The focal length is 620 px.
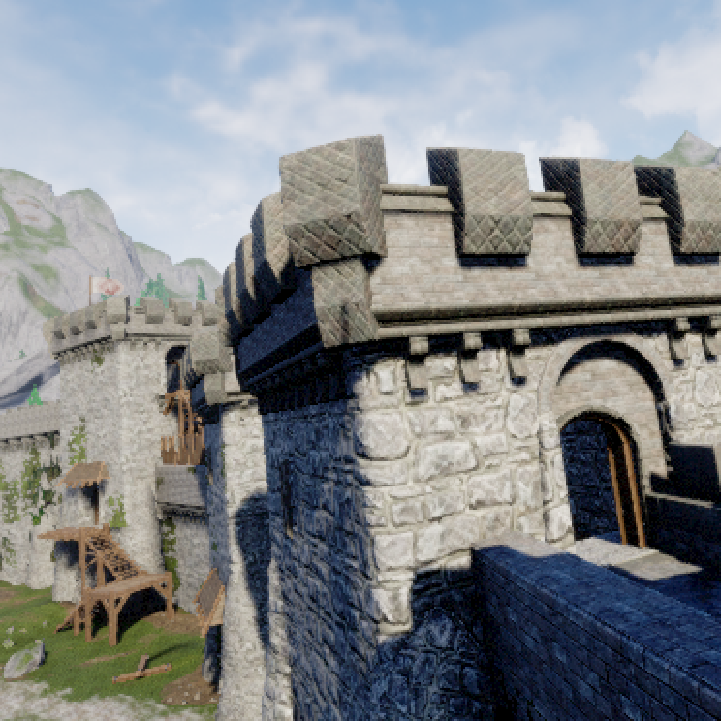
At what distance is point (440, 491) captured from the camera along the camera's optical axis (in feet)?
34.1

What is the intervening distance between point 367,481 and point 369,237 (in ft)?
12.9

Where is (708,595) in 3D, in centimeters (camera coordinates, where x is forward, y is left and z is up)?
(910, -529, -356)

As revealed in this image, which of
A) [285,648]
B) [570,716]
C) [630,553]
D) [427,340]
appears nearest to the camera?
[570,716]

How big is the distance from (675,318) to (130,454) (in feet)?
152

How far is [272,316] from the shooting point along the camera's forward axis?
14287 millimetres

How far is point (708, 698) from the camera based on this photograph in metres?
4.59

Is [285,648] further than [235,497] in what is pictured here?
No

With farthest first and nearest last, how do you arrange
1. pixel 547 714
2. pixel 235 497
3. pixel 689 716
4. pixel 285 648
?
pixel 235 497, pixel 285 648, pixel 547 714, pixel 689 716

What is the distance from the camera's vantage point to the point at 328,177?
9.61m

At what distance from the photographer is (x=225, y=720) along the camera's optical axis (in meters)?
28.3

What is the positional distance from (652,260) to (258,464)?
70.1 feet

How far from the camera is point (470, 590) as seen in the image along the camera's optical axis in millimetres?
10384

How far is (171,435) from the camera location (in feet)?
177

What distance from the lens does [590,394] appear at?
1196 cm

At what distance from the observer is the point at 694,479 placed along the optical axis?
10.7 m

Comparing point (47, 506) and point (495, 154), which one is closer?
point (495, 154)

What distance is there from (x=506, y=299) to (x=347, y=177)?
348 centimetres

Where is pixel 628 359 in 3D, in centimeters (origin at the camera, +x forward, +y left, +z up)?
(1227, -560, 1)

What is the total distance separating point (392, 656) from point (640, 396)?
680 centimetres

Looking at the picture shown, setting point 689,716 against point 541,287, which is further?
point 541,287

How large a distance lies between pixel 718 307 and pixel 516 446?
227 inches

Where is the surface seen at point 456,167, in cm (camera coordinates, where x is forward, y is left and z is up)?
(1014, -164, 329)
